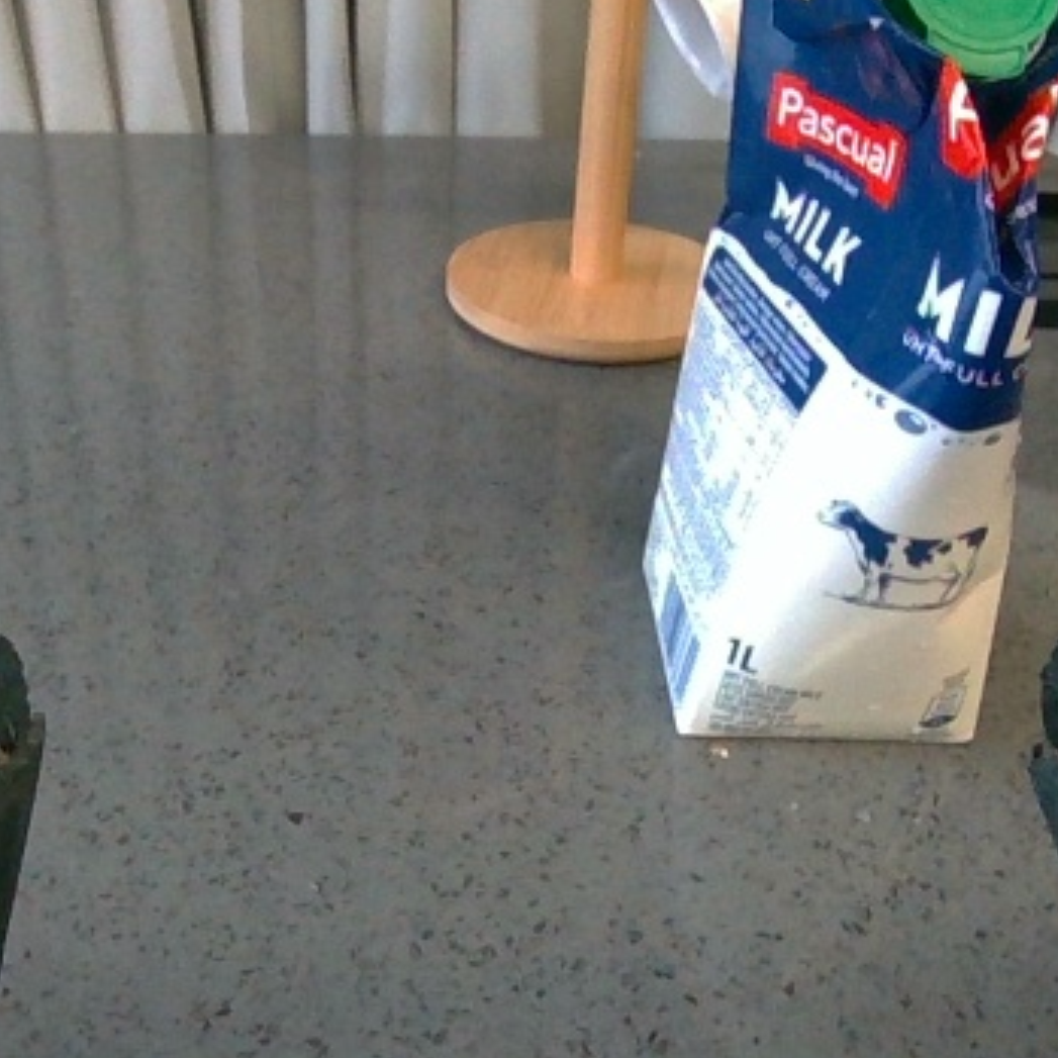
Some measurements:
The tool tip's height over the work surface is 0.152m.
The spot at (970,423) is 0.108m above the work surface.
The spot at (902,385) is 0.112m above the work surface.
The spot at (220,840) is 0.000m above the work surface.
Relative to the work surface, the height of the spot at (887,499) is 0.086m.
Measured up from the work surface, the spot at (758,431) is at 0.081m.
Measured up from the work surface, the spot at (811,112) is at 0.151m.
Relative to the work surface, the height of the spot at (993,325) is 0.130m.
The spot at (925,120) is 0.160m above the work surface.
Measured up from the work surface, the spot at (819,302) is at 0.114m.
